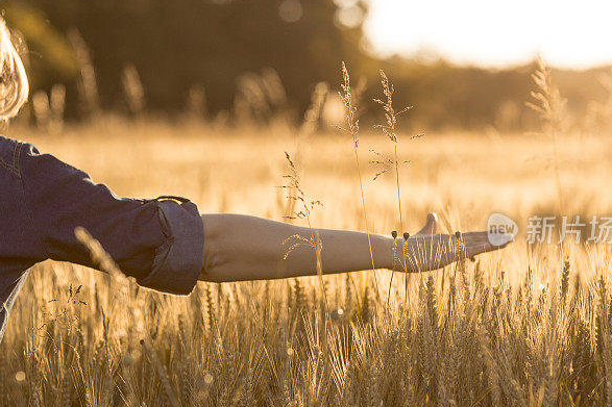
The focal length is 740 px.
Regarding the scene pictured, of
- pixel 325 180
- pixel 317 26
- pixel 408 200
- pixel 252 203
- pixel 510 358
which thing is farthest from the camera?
pixel 317 26

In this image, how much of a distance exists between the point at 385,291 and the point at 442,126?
11.3m

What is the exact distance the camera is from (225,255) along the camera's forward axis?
136 centimetres

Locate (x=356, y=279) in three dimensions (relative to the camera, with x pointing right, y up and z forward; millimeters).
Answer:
(125, -190, 1840)

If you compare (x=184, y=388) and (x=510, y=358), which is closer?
(x=510, y=358)

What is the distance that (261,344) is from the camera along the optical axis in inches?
58.4

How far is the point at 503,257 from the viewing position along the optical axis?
1773 millimetres

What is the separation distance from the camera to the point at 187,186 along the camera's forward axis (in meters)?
3.90

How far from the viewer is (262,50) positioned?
20.2 meters

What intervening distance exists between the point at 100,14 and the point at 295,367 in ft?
63.5

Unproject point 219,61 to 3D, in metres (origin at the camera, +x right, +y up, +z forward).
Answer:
(-2.25, 3.68, 19.33)

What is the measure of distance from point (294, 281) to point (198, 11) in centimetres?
1974

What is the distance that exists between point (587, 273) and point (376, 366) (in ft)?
2.22

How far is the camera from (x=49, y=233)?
4.05 feet

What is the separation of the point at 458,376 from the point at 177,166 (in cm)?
480

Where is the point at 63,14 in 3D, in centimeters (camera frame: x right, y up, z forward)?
(-609, 475, 1867)

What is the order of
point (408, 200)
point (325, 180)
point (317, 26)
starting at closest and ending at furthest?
point (408, 200) < point (325, 180) < point (317, 26)

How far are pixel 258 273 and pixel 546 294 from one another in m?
0.54

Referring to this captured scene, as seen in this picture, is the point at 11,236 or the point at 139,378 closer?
the point at 11,236

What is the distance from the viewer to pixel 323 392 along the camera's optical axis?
4.25ft

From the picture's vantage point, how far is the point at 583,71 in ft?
47.2

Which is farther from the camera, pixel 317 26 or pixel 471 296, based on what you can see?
pixel 317 26

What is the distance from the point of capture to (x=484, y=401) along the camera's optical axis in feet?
4.46
